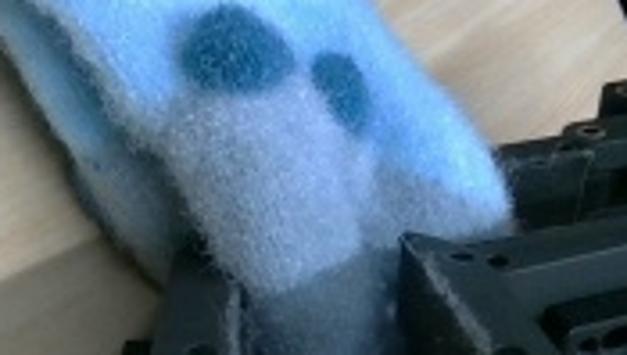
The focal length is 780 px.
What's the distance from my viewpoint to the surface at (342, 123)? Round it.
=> Approx. 0.10 m.
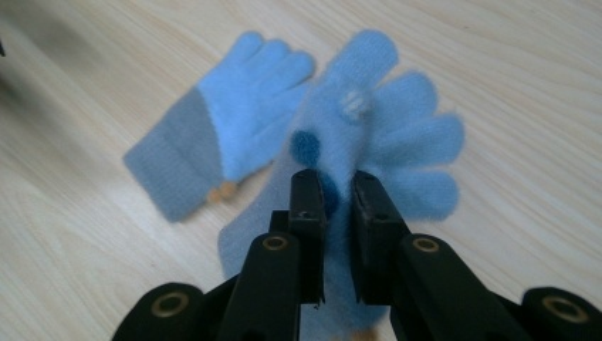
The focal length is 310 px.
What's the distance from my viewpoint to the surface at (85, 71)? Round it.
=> Approx. 0.22 m.
